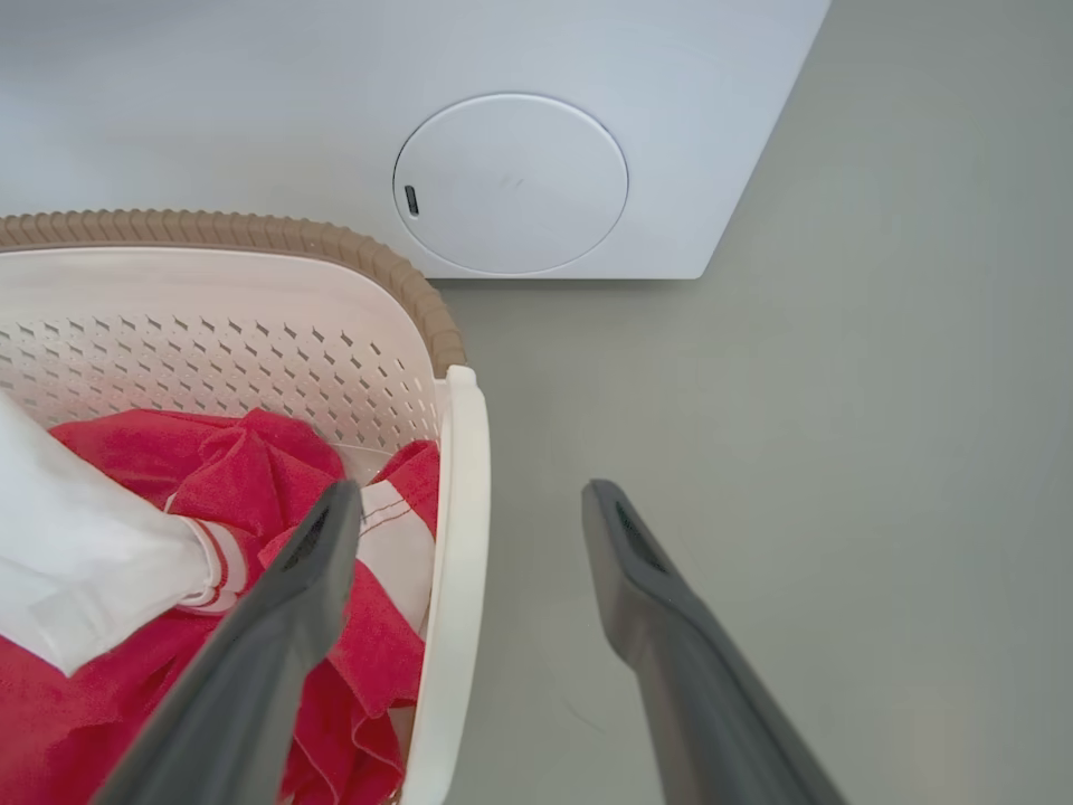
In camera coordinates, the round cover has a depth of 21.7 cm.
In camera coordinates, the white washing machine has a depth of 18.9 cm.
A grasp on the round cover requires a jaw opening of about 9.2 cm.
